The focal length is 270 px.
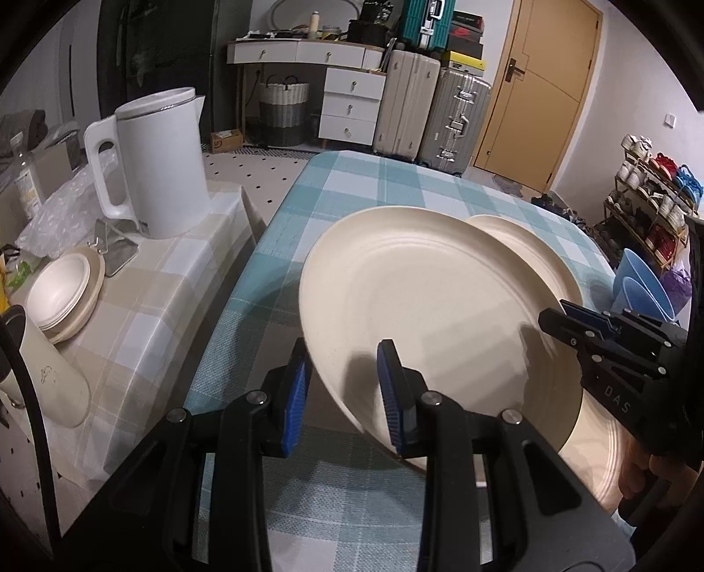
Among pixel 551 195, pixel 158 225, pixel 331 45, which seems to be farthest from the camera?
pixel 551 195

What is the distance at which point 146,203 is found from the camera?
38.7 centimetres

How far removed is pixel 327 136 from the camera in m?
1.816

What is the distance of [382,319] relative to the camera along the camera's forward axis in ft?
0.544

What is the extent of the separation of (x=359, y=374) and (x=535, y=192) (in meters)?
3.064

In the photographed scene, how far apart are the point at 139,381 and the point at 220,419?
1.047ft

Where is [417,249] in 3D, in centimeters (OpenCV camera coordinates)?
(5.9, -2.1, 20.8)

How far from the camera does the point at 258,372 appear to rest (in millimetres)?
199

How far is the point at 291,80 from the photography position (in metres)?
1.676

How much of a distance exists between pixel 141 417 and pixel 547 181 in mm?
3307

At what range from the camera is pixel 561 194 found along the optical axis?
2175mm

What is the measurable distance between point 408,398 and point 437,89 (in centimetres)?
198.7

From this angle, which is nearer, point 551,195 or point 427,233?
point 427,233

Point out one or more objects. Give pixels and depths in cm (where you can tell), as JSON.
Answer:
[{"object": "white kettle", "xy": [154, 162], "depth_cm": 35.1}, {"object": "large cream plate", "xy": [417, 307], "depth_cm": 17.7}, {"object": "blue checked table", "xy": [352, 198], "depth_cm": 41.0}, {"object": "smaller cream plate", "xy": [528, 246]}, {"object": "cream tumbler", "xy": [53, 378]}]

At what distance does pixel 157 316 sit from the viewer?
1.050 feet

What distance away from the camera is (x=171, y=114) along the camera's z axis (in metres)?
0.318

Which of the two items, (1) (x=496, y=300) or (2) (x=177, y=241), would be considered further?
(2) (x=177, y=241)

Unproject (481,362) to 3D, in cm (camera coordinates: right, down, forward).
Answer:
(9.3, 5.9, 15.7)
